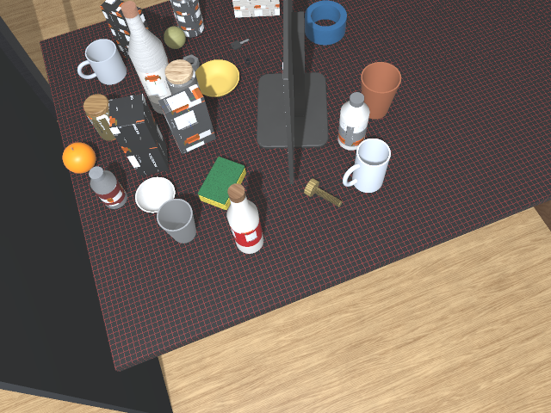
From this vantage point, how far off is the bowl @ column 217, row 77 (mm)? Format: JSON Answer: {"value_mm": 1265}
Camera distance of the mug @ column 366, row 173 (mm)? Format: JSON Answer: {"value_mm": 1029}
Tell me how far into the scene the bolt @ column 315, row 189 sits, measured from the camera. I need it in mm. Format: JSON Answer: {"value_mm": 1085}
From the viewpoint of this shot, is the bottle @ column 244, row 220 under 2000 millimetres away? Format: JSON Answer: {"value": true}
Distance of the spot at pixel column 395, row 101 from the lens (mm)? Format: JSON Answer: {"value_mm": 1205}
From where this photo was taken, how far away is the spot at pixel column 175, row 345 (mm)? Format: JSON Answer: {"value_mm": 980}
